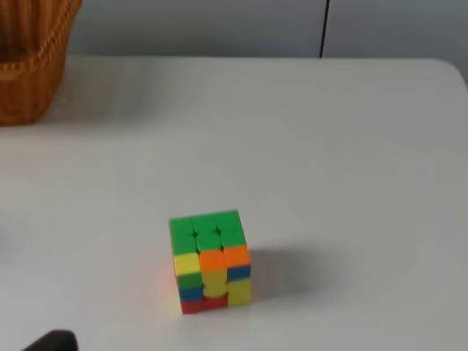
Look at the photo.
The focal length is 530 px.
Input: Hey, how wide's the cube located at (211, 259)?
Output: 5.4cm
